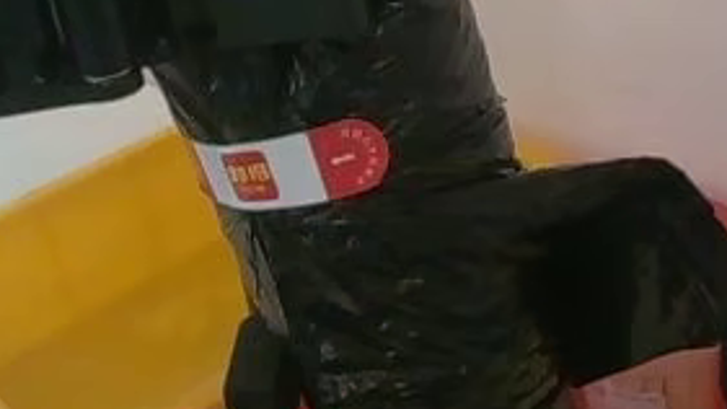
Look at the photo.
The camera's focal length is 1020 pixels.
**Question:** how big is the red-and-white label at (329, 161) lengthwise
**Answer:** 2.6cm.

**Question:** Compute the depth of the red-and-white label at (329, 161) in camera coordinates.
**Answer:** 13.6cm.

